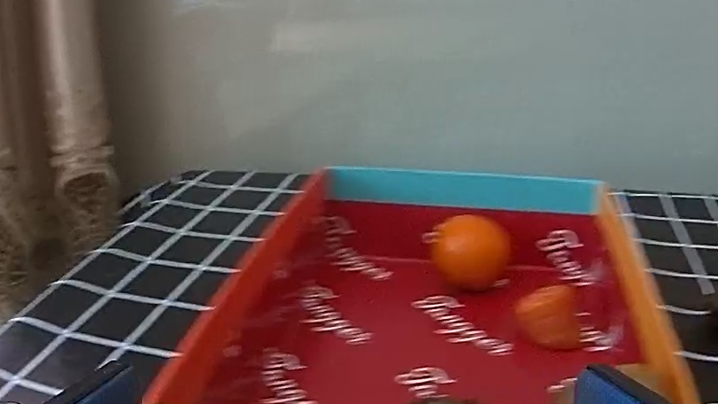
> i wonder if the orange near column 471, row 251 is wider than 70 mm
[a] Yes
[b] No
b
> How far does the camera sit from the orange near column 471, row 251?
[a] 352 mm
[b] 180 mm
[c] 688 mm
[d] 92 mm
a
